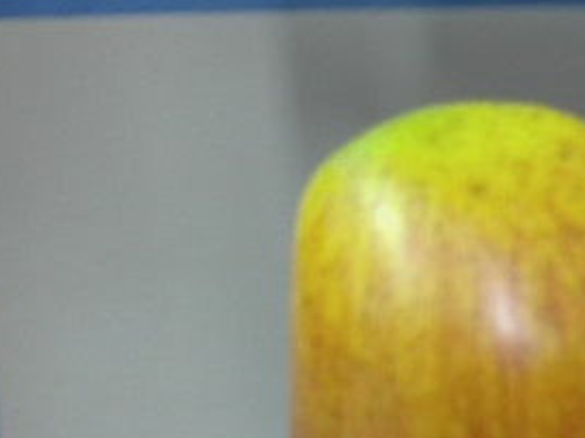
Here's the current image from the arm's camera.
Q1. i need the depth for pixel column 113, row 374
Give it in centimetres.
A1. 29.0 cm from the camera.

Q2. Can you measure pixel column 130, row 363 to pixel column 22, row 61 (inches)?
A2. 3.4 in

